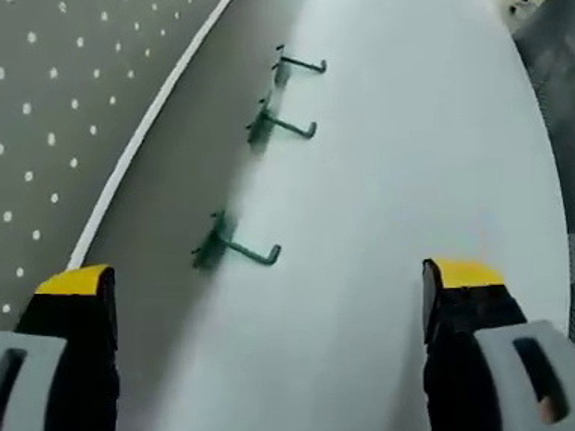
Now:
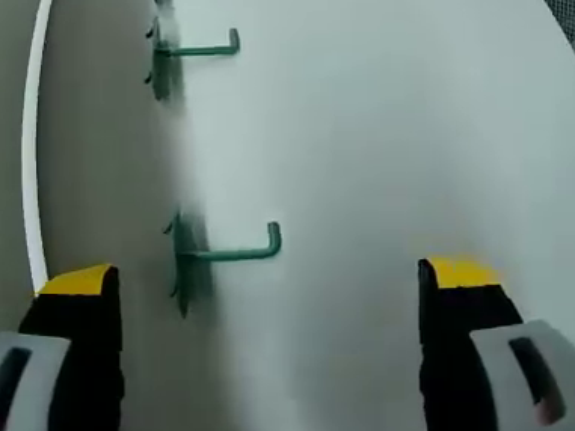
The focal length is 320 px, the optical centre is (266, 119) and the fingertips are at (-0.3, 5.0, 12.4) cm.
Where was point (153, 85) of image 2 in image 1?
[250, 131]
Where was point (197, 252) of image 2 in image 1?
[223, 237]
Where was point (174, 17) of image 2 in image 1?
[282, 97]
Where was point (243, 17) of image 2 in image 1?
[329, 115]
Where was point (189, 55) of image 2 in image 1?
[280, 125]
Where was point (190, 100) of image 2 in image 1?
[268, 152]
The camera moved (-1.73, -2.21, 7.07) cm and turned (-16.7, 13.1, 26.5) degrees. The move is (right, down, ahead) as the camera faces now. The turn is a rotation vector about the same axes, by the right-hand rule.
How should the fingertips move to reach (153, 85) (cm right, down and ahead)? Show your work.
Same point in image 1: (250, 131)
Lens distortion: too large to triangulate
Depth ≈ 14.4 cm
Right of the camera ≈ -5.4 cm
Down from the camera ≈ -1.6 cm
Offset = (right, down, depth) - fingertips = (-5.4, -1.6, 14.4) - (-0.3, 5.0, 12.4) = (-5.1, -6.6, 2.0) cm
Is that point where the fingertips would close? no
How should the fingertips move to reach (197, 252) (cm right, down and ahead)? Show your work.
Same point in image 1: (223, 237)
Lens distortion: significant, but it mostly cancels in the depth
Without the rotation = (223, 237) rotated by (16.7, -13.1, -26.5) degrees = (189, 167)
Parallax in y = 167 - 252 = -85 px
Pixels from centre = 167 - 119 = 48 px
Depth = (focal length * move down - pixels from centre * move ahead) / parallax = (320 * (-2.21) - 48 * 7.07) / (-85) = (-707.2 - 339.36) / (-85) = -1046.56 / (-85) = 12.3 cm
Right of the camera ≈ -2.9 cm
Down from the camera ≈ 5.6 cm
Offset = (right, down, depth) - fingertips = (-2.9, 5.6, 12.3) - (-0.3, 5.0, 12.4) = (-2.6, 0.6, -0.1) cm
Is that point where the fingertips would close? maybe
